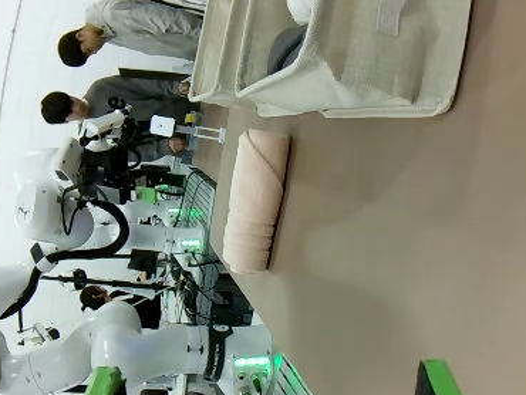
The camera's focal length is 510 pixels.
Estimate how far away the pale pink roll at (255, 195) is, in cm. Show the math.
Real size: about 21.3 cm
Edge pixels: (244, 272), (265, 130)
Apparent size = sqrt((265 - 244)^2 + (272 - 130)^2) = 144 px
Depth = focal length * real size / apparent size = 510 * 21.3 / 144 = 75.4 cm
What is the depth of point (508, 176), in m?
0.318
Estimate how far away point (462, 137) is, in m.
0.369
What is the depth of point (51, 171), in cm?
87.0
